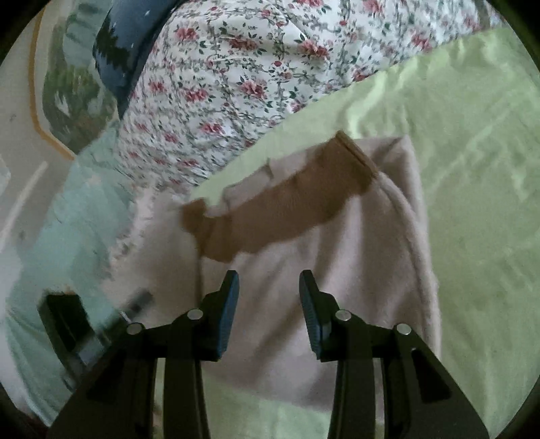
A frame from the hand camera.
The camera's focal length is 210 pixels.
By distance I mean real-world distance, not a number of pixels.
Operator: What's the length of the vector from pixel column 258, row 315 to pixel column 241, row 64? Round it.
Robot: approx 40 centimetres
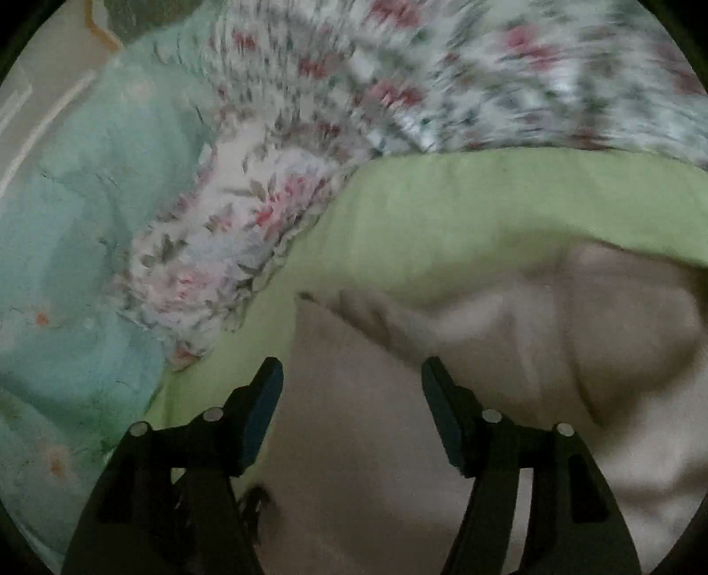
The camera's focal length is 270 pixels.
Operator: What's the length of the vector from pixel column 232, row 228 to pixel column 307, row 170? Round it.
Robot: approx 13 centimetres
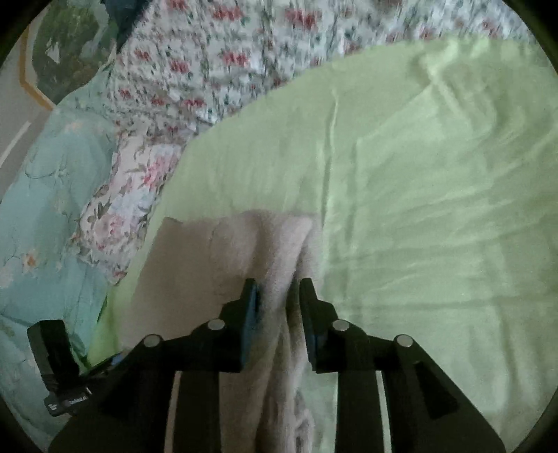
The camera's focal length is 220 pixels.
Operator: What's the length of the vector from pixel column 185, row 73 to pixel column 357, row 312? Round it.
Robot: approx 46 centimetres
